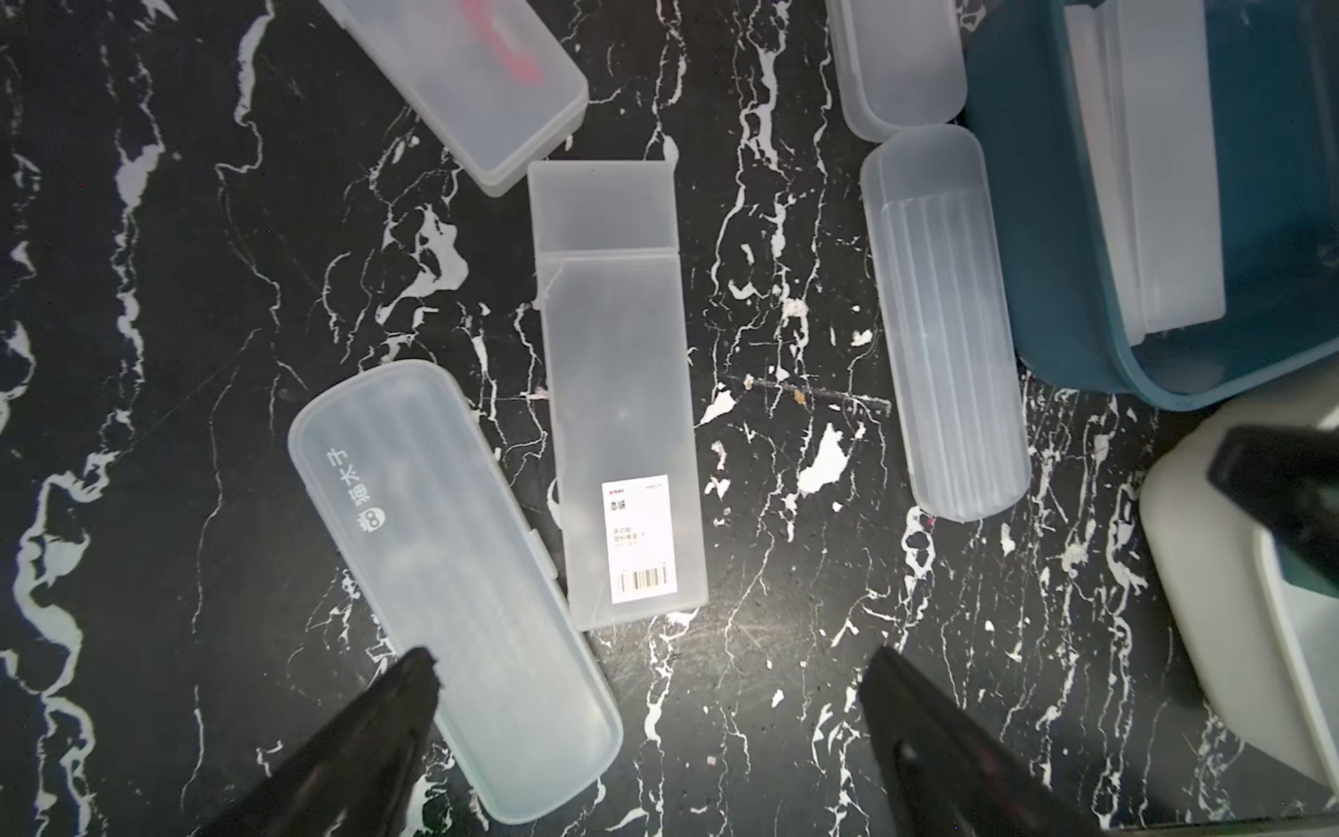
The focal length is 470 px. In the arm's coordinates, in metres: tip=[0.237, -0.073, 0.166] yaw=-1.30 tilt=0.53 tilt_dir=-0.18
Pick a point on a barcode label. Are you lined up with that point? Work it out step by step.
Barcode label: at (639, 524)
Going straight down, the gripper lands at: (585, 521)
Gap right in the image ≈ 0.025 m
Gap up in the image ≈ -0.003 m
Image right, in the arm's axes = (cos(yaw), sin(yaw)) = (cos(-1.30), sin(-1.30)) = (0.267, -0.964)
Image up, in the arm's axes = (-sin(yaw), cos(yaw)) = (0.964, 0.267)
Move = gap right × image right + gap up × image up = 0.025 × (0.267, -0.964) + (-0.003) × (0.964, 0.267) = (0.004, -0.025) m
Goal = tip + move = (0.237, -0.073) + (0.004, -0.025) = (0.241, -0.098) m
Length of the move = √(0.004² + (-0.025)²) = 0.025 m
Lined up (within 0.02 m)? 0.025 ≥ 0.02, so no
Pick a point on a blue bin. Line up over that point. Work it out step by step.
Blue bin: at (1039, 245)
Going straight down, the gripper lands at: (585, 521)
Gap right in the image ≈ 0.250 m
Gap up in the image ≈ 0.134 m
Image right, in the arm's axes = (cos(yaw), sin(yaw)) = (cos(-1.30), sin(-1.30)) = (0.267, -0.964)
Image up, in the arm's axes = (-sin(yaw), cos(yaw)) = (0.964, 0.267)
Move = gap right × image right + gap up × image up = 0.250 × (0.267, -0.964) + 0.134 × (0.964, 0.267) = (0.196, -0.205) m
Goal = tip + move = (0.237, -0.073) + (0.196, -0.205) = (0.433, -0.278) m
Length of the move = √(0.196² + (-0.205)²) = 0.284 m
Lined up already (within 0.02 m)? 0.284 ≥ 0.02, so no
